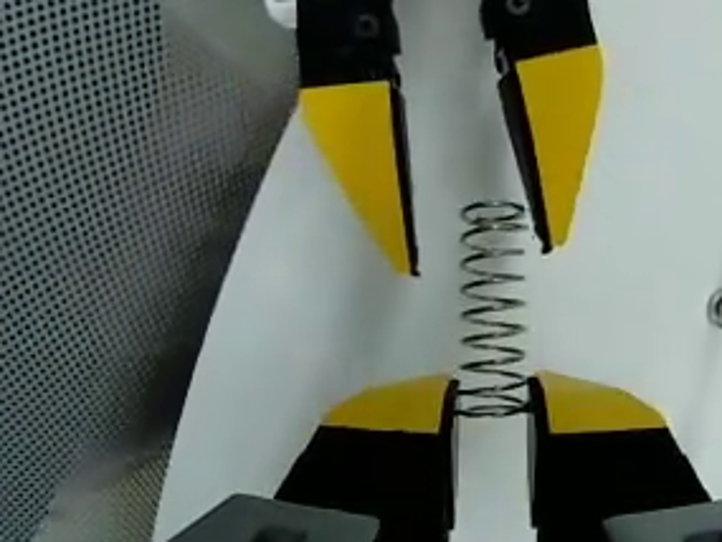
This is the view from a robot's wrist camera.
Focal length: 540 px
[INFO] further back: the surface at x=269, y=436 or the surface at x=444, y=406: the surface at x=269, y=436
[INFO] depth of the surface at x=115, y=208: 8.0 in
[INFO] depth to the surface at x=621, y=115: 7.5 in
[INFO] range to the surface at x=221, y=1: 8.0 in
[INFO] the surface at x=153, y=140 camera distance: 8.1 in
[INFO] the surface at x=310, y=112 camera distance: 4.6 in
